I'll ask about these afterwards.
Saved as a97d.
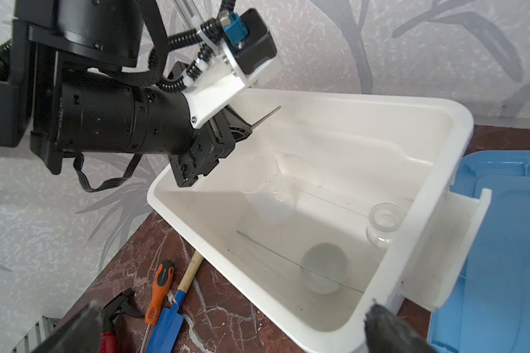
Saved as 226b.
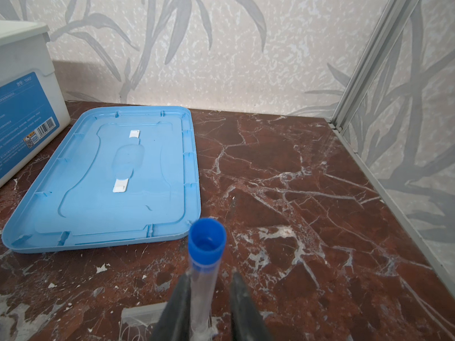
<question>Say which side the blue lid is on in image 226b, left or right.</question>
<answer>Left.</answer>
